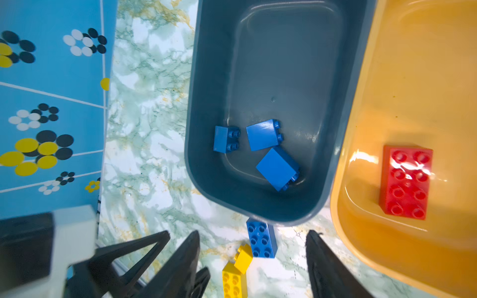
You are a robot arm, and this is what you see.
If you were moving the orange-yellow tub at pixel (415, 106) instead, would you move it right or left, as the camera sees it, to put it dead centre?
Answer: Left.
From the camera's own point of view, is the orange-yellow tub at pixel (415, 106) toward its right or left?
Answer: Right.
